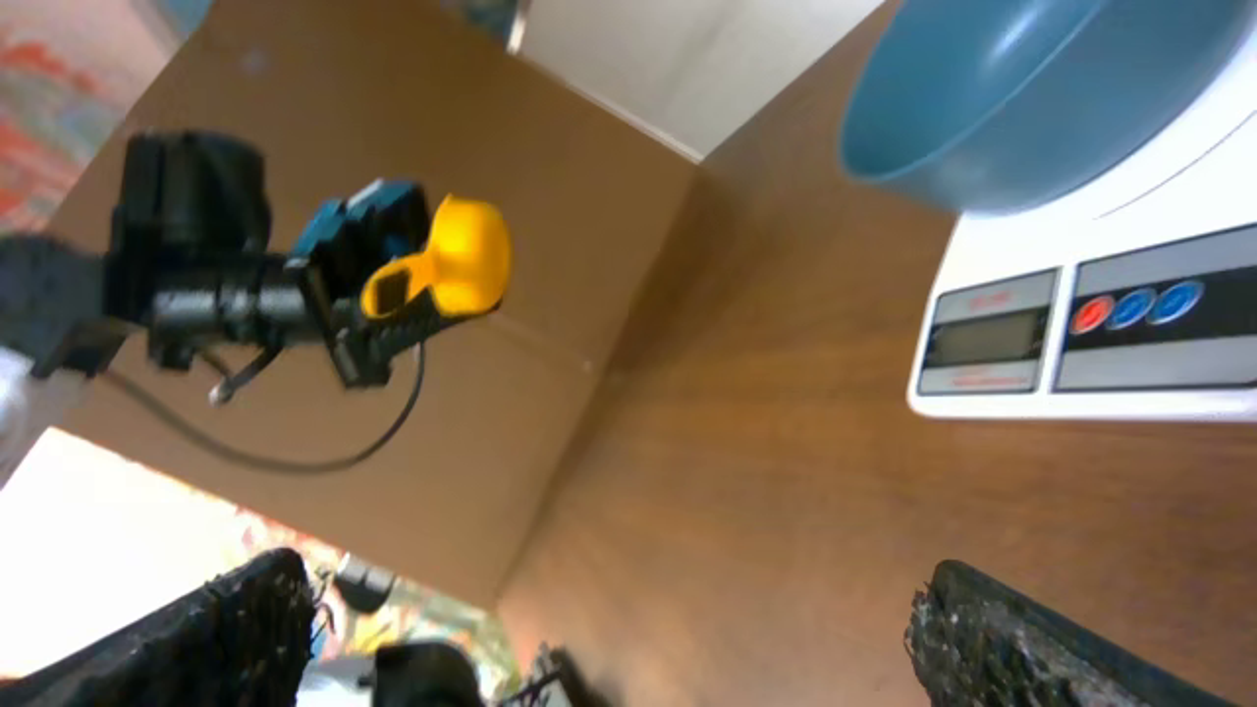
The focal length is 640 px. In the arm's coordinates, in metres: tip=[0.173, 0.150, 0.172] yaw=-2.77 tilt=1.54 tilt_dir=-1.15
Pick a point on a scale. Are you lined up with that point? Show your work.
Scale: pixel (1089, 325)
Spot straight below the gripper: below the picture
Offset right in the picture ≈ 0.067 m
Offset up in the picture ≈ 0.152 m
Picture right, in the arm's axes = (cos(yaw), sin(yaw)) = (cos(-2.77), sin(-2.77)) = (-0.932, -0.363)
Picture up, in the arm's axes = (-sin(yaw), cos(yaw)) = (0.363, -0.932)
Move = offset right × picture right + offset up × picture up = 0.067 × (-0.932, -0.363) + 0.152 × (0.363, -0.932) = (-0.007, -0.166) m
Goal = tip + move = (0.173, 0.150) + (-0.007, -0.166) = (0.166, -0.016) m
Distance to move = √((-0.007)² + (-0.166)²) = 0.166 m
Lined up (within 0.02 m)? 0.166 ≥ 0.02, so no
